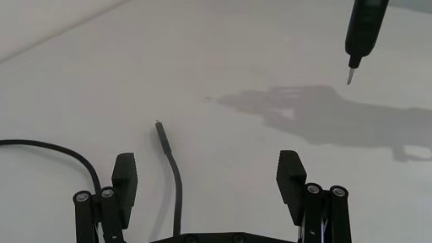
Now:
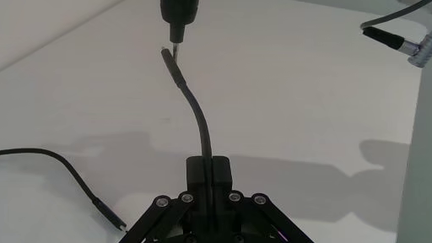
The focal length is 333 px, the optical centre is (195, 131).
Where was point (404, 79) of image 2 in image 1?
out of view
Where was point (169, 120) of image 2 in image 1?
[209, 97]
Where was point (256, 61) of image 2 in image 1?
[293, 47]
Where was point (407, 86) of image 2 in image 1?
out of view
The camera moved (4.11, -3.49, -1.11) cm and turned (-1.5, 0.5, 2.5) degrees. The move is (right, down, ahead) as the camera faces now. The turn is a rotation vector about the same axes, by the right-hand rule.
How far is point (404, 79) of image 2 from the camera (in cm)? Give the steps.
Match in image 1: out of view, so can't triangulate
Estimated depth: about 42.6 cm
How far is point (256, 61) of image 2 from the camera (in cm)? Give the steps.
Match in image 1: (293, 47)
Lens distortion: small
Without the rotation = (293, 47) rotated by (1.5, -0.5, -2.5) degrees = (287, 34)
Shift in x = 287 - 256 = 31 px
Pixels from centre = 287 - 195 = 92 px
Depth = (focal length * move right - pixels from centre * move ahead) / shift = (333 * 4.11 - 92 * (-1.11)) / 31 = (1368.63 - (-102.12)) / 31 = 1470.75 / 31 = 47.4 cm
